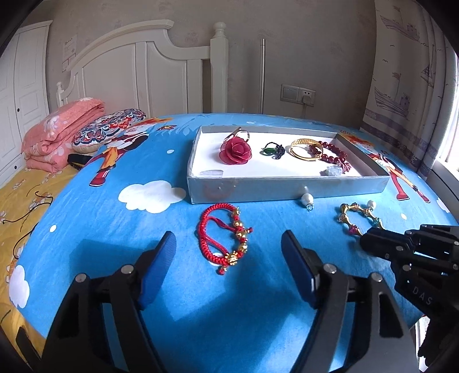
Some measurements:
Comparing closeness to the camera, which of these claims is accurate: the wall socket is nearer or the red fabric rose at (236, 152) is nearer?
The red fabric rose is nearer.

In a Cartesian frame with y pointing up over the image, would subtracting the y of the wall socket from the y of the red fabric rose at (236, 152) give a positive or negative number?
Negative.

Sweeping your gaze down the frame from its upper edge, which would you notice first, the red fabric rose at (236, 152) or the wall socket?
The wall socket.

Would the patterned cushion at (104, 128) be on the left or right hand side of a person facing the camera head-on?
Right.

